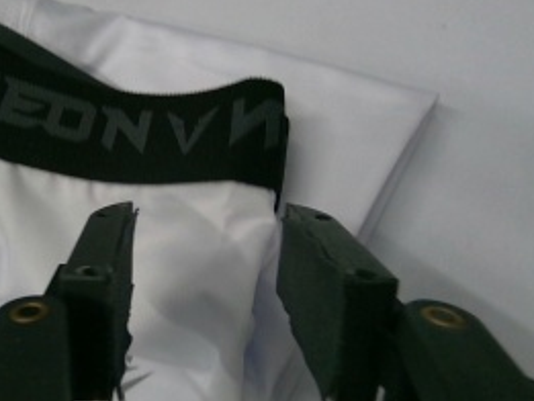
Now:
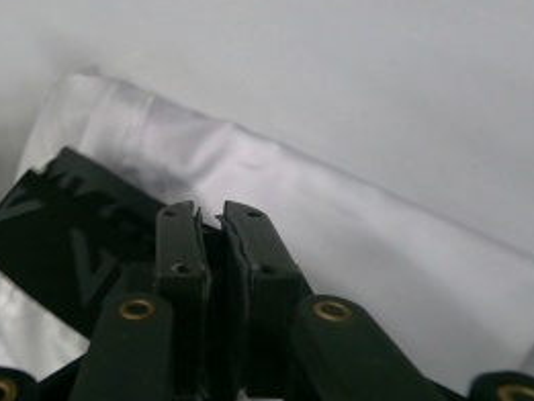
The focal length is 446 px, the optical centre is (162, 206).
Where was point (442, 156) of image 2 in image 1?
[318, 16]
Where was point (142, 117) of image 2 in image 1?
[31, 7]
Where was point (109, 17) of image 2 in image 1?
out of view
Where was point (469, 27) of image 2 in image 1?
out of view
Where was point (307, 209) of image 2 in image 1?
[202, 78]
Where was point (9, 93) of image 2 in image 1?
out of view
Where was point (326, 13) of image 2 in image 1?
out of view
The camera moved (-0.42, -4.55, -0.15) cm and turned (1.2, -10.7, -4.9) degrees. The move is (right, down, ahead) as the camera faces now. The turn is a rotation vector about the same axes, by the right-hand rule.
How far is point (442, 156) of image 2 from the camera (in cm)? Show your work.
Match in image 1: (318, 16)
Lens distortion: small
Without the rotation = (318, 16) rotated by (-1.2, 10.7, 4.9) degrees = (435, 29)
Shift in y = 29 - 156 = -127 px
Pixels from centre = 29 - 206 = -177 px
Depth = (focal length × move down - pixels from centre × move ahead) / shift = (446 × (-4.55) - (-177) × (-0.15)) / (-127) = (-2029.3 - 26.55) / (-127) = -2055.85 / (-127) = 16.2 cm
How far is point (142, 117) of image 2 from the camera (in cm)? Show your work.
Match in image 1: (31, 7)
Lens distortion: small
Without the rotation = (31, 7) rotated by (-1.2, 10.7, 4.9) degrees = (135, 18)
Shift in y = 18 - 117 = -99 px
Pixels from centre = 18 - 206 = -188 px
Depth = (focal length × move down - pixels from centre × move ahead) / shift = (446 × (-4.55) - (-188) × (-0.15)) / (-99) = (-2029.3 - 28.2) / (-99) = -2057.5 / (-99) = 20.8 cm
